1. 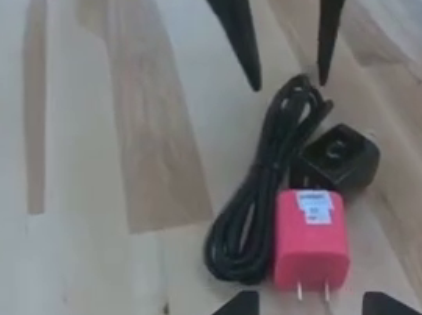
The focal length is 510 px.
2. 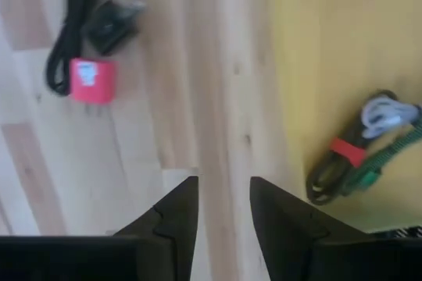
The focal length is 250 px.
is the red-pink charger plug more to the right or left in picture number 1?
right
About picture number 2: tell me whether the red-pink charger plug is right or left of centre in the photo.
left
